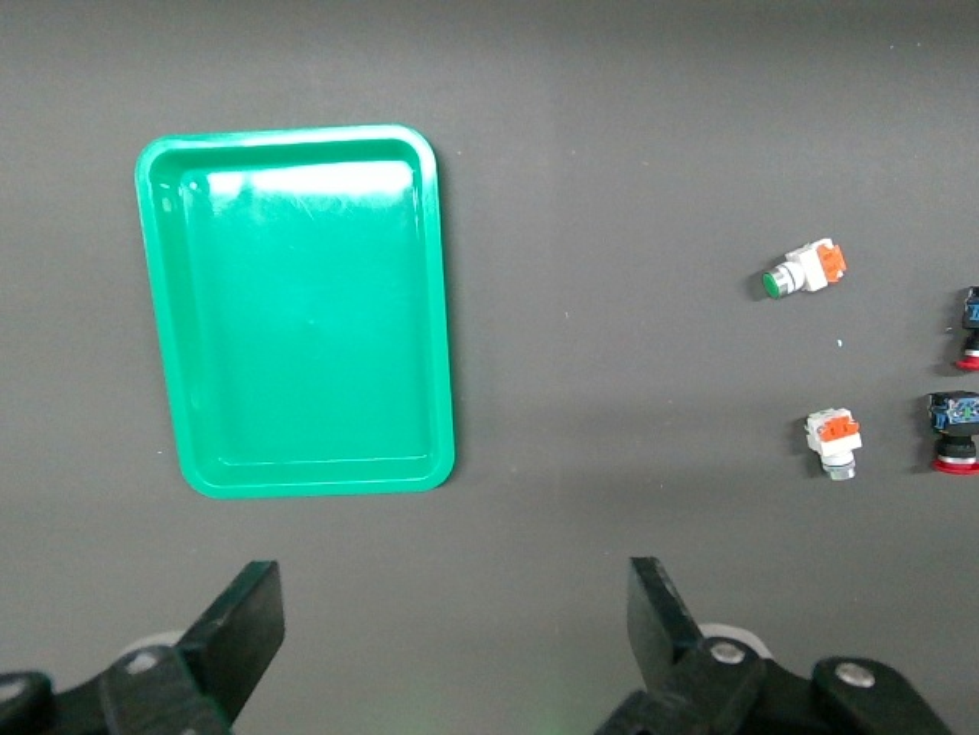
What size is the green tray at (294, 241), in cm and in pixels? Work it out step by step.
Physical span ≈ 33.2 cm
Edges: (284, 131), (306, 494)
Apparent span = sqrt((306 - 284)^2 + (494 - 131)^2) = 364 px
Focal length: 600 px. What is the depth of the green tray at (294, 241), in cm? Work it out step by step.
Depth = focal length * physical span / apparent span = 600 * 33.2 / 364 = 54.7 cm
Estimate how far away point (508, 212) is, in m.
0.542
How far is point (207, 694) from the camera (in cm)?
11.3
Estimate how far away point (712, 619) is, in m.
0.621
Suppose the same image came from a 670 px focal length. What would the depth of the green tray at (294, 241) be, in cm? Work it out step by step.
Depth = focal length * physical span / apparent span = 670 * 33.2 / 364 = 61.1 cm
